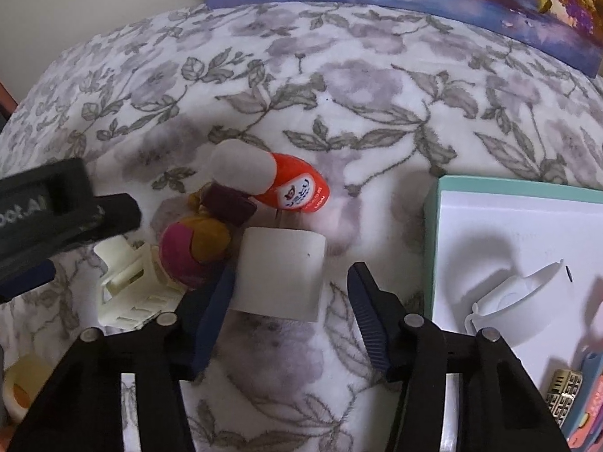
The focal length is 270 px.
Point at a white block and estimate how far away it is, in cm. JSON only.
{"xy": [278, 280], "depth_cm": 11.9}
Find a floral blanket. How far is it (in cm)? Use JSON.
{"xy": [389, 101], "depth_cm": 18.3}
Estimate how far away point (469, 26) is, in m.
0.227
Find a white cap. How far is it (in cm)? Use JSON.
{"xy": [243, 167], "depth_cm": 10.7}
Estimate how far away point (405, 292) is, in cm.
12.9
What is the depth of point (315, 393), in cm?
11.2
